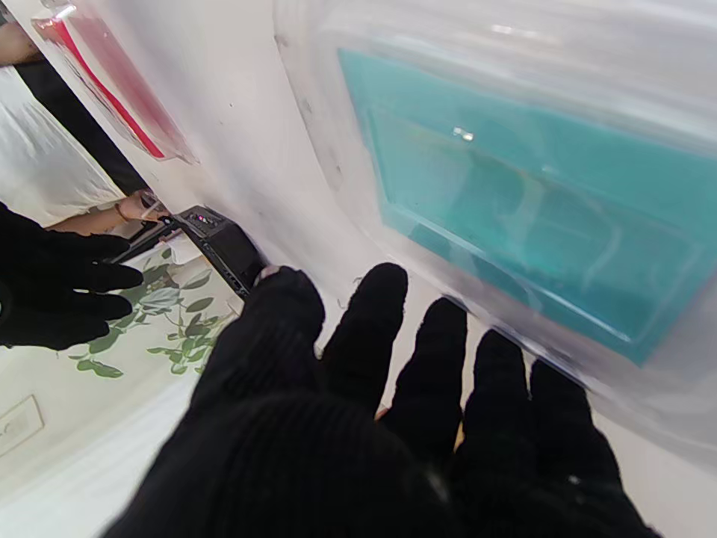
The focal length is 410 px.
how far away is the spot at pixel <449, 84> from the spot at pixel <12, 453>
Options: 212 millimeters | 982 millimeters | 2113 millimeters | 456 millimeters
Answer: 982 millimeters
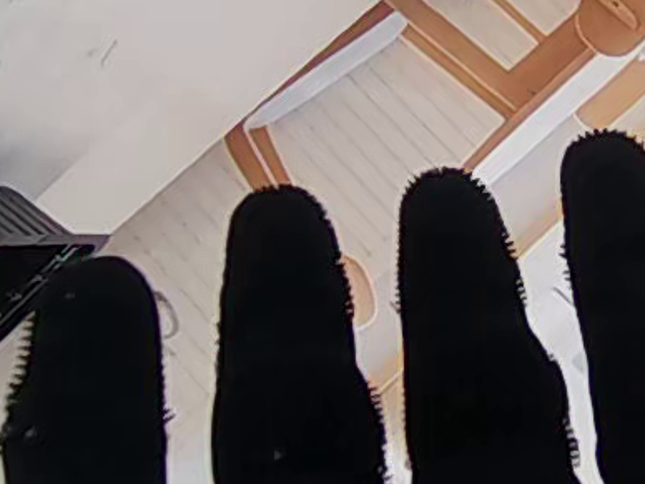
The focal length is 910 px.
how far away is the spot at pixel <522, 200> from the spot at pixel <409, 47>
Options: 275 millimeters | 125 millimeters | 604 millimeters | 1328 millimeters
Answer: 125 millimeters
